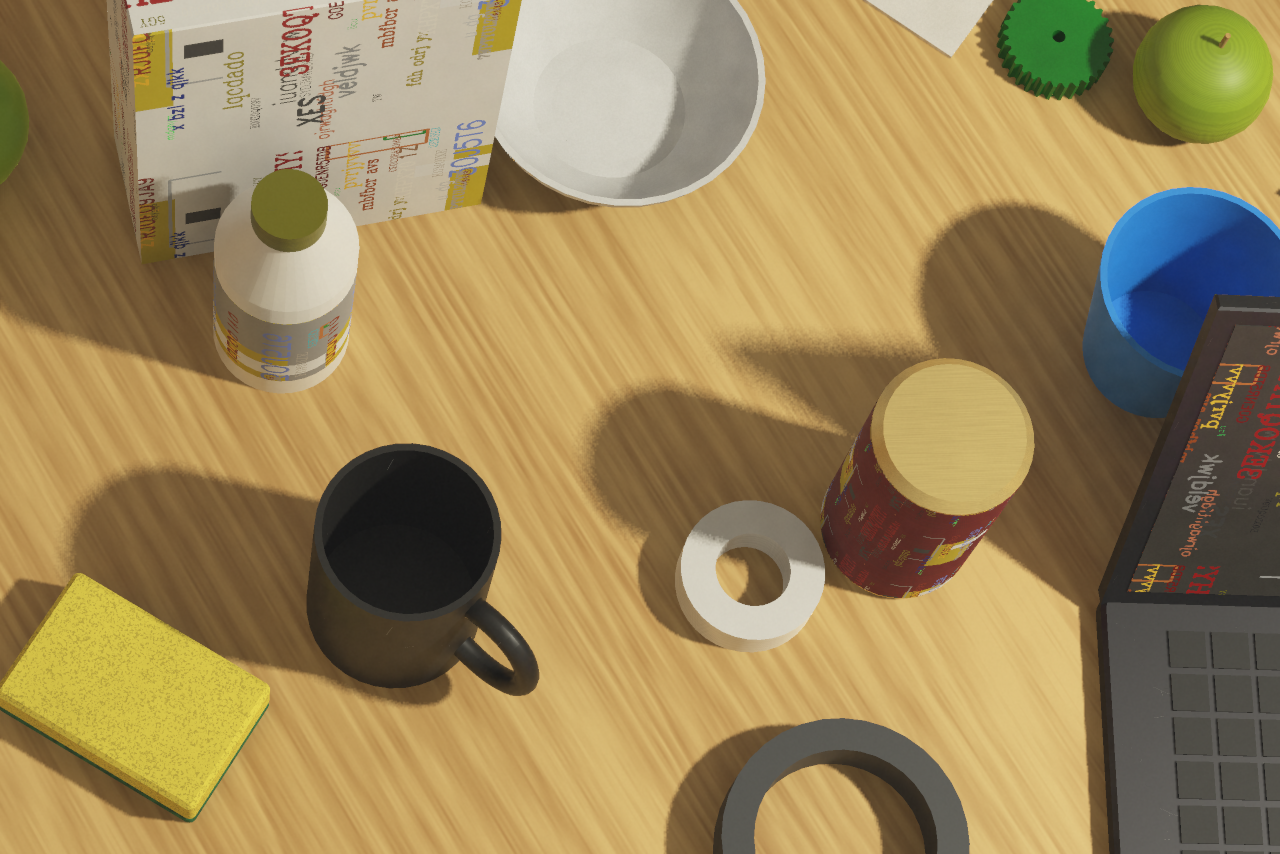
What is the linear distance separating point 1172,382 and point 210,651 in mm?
415

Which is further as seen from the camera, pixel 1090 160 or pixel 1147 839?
pixel 1090 160

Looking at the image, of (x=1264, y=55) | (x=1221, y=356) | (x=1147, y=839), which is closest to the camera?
(x=1221, y=356)

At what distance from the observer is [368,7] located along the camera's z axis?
1229 millimetres

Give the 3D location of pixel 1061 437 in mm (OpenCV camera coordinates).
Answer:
(184, 5, 1434)

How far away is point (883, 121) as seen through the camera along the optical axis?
1.476 meters

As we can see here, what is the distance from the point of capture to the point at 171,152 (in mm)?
1307

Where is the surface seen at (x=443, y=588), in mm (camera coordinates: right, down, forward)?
(-82, 68, 1371)

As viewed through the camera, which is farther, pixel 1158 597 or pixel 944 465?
pixel 1158 597

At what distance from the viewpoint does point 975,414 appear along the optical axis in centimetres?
130.0

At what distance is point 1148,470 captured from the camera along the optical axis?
4.374 feet

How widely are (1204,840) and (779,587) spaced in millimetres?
206

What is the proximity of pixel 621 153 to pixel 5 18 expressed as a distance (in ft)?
0.908

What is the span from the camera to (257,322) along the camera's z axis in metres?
1.324

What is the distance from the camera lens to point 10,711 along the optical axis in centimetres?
132.4

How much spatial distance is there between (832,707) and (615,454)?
0.468ft

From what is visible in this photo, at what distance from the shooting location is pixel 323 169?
1359mm
